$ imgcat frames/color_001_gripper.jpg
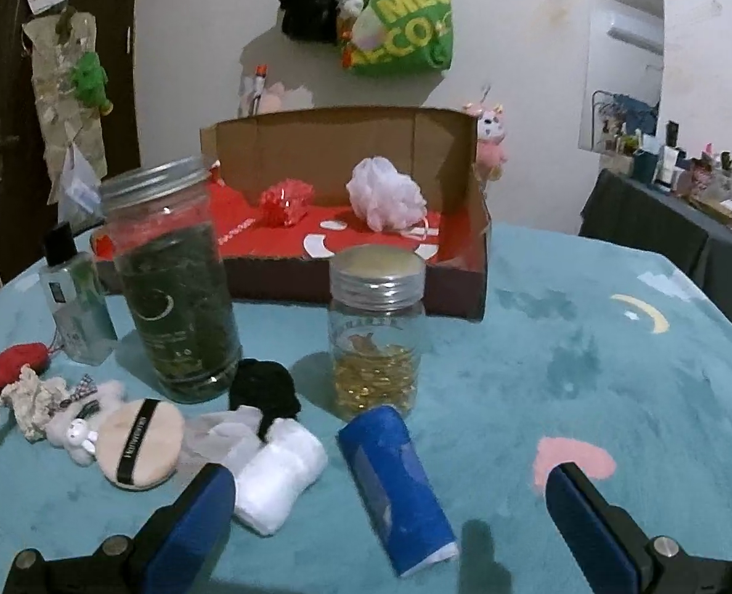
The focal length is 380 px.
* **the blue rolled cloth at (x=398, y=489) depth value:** 12.9 cm.
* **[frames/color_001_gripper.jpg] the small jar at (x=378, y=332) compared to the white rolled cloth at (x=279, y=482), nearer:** The white rolled cloth.
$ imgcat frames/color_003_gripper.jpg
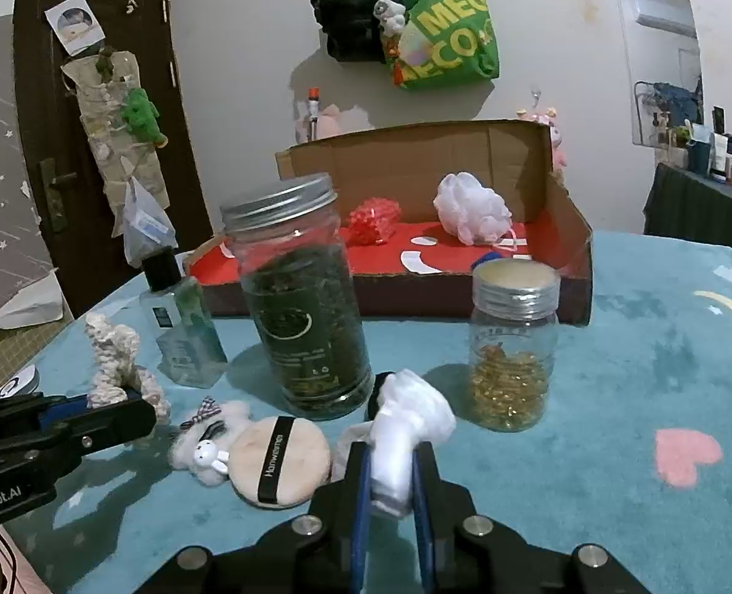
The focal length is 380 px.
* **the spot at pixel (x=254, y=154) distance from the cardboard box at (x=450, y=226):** 128.7 cm.
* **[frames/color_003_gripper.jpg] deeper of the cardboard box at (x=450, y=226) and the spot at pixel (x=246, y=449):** The cardboard box at (x=450, y=226).
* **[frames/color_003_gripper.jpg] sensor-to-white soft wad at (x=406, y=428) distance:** 11.4 cm.
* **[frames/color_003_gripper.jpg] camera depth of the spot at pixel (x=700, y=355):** 18.9 cm.
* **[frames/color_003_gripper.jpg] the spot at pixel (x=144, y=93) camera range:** 111.7 cm.
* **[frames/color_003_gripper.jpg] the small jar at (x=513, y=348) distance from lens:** 15.7 cm.
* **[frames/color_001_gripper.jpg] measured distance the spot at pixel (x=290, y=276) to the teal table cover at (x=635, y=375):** 25.2 cm.
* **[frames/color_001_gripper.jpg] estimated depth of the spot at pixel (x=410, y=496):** 12.6 cm.
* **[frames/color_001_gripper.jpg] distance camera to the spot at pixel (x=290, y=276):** 26.7 cm.
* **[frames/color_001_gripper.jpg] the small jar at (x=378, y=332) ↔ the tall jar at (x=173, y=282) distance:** 9.9 cm.
